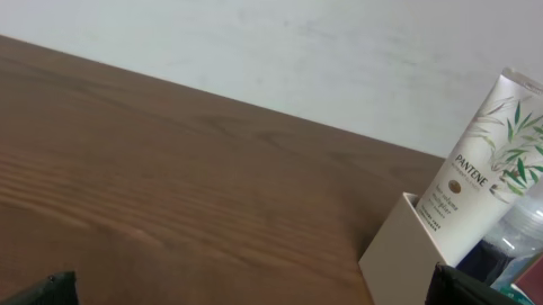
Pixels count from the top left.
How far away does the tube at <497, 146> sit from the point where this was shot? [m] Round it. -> 0.26 m
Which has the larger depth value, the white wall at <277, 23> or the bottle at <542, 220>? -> the white wall
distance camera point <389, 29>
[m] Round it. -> 0.56 m
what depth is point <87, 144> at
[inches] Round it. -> 15 in
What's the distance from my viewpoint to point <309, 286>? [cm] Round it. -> 32 cm
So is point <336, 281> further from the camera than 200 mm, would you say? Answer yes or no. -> yes
